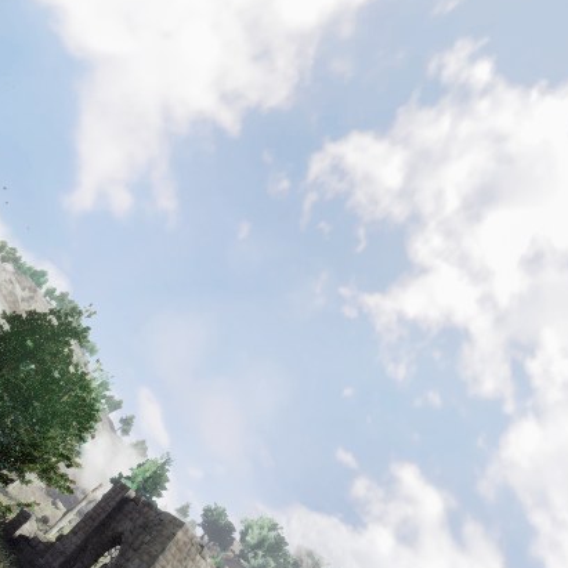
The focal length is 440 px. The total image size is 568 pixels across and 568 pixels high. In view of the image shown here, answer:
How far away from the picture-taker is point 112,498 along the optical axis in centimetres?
2253

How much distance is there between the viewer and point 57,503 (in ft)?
160

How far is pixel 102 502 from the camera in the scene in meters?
22.5

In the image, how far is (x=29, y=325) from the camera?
21.2 metres

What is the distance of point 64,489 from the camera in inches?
542

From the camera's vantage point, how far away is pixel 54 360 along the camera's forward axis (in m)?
21.9

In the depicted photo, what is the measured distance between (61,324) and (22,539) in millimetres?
11896

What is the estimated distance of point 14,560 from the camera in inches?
735

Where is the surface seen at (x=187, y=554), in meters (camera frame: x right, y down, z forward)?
(-4.82, 13.36, 20.44)

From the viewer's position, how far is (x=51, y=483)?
44.9ft

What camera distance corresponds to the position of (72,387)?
1534 cm

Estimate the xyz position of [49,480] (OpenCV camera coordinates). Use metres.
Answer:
(-7.80, 6.55, 13.64)

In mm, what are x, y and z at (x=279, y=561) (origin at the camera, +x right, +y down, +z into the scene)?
(-1089, 49449, 74777)
